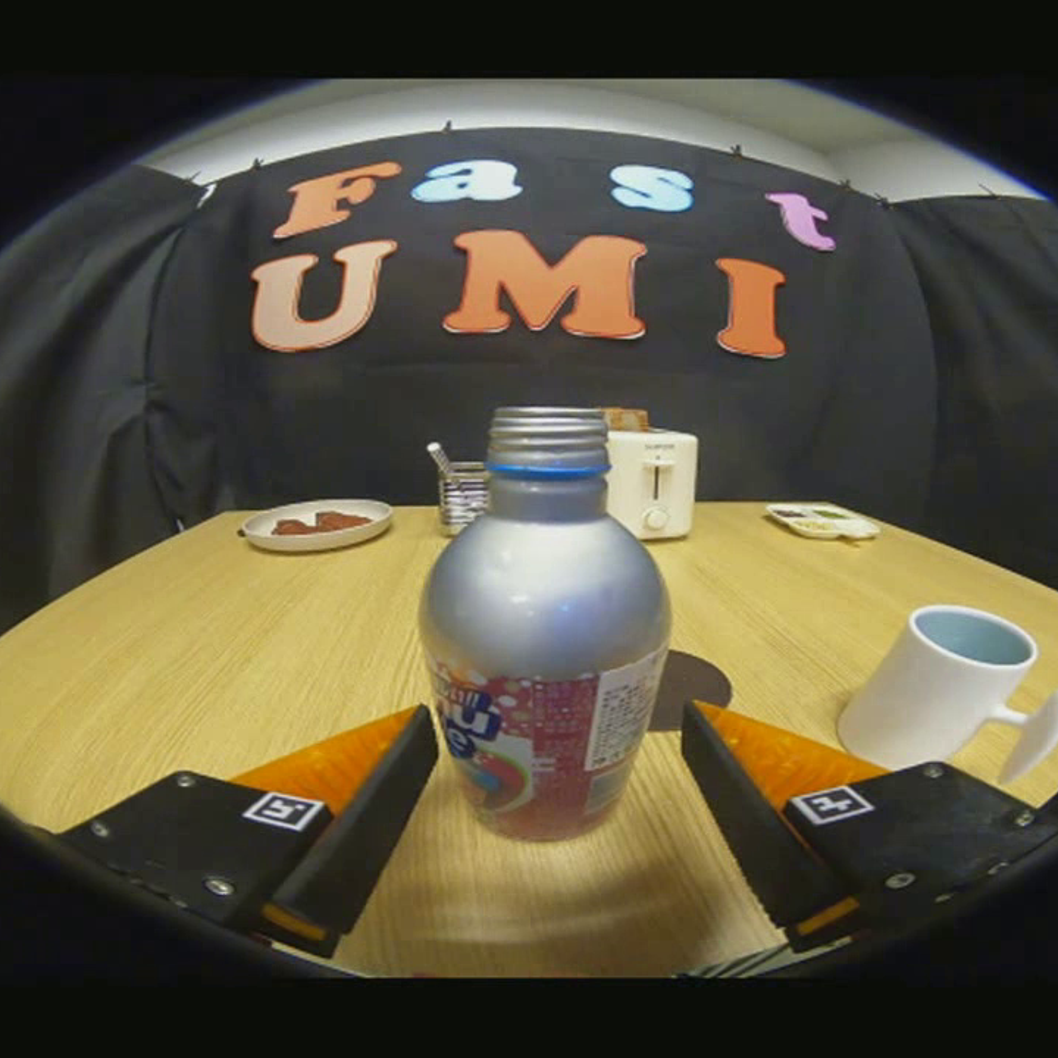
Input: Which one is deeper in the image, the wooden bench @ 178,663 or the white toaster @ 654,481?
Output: white toaster
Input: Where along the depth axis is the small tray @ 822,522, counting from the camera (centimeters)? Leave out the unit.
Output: 59
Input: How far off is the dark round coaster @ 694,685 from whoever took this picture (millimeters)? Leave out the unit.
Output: 250
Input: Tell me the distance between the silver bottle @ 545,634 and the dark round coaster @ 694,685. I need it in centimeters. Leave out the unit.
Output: 18
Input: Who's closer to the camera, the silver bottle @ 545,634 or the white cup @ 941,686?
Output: silver bottle
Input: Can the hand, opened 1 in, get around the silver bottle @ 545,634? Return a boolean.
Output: false
